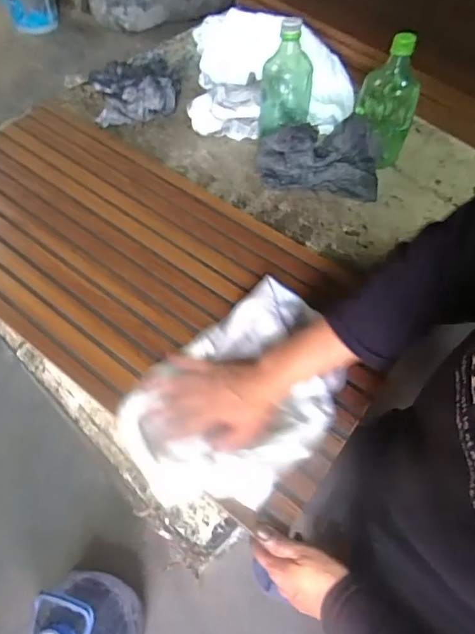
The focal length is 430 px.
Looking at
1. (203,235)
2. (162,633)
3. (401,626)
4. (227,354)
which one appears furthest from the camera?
(162,633)

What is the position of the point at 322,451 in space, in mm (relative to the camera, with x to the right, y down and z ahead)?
(93, 153, 501)

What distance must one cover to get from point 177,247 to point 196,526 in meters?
0.381

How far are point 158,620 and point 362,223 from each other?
3.490ft

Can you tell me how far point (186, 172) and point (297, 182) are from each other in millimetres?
191

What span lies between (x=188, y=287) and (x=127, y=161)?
0.920 feet

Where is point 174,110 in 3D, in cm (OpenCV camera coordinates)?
(-12.4, -39.2, 82.3)

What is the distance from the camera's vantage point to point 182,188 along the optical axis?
71.7 centimetres

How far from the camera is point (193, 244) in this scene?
64.7 cm

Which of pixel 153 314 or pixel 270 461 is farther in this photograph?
pixel 153 314

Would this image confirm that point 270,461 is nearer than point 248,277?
Yes

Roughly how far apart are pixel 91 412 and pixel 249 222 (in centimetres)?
37.4

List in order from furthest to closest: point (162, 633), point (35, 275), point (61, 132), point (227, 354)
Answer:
point (162, 633) → point (61, 132) → point (35, 275) → point (227, 354)

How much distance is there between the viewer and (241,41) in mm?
926

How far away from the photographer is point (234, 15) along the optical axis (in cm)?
88.4

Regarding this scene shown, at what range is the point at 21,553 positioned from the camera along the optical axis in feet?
3.719

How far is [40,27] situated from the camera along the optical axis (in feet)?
7.482

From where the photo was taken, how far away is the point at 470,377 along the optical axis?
0.915 ft

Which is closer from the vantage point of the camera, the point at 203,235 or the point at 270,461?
the point at 270,461

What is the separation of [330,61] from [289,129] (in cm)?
26.0

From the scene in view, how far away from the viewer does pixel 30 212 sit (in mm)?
654

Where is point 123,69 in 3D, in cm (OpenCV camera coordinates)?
(-22.6, -48.0, 83.4)

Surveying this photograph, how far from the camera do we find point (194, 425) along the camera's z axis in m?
0.492
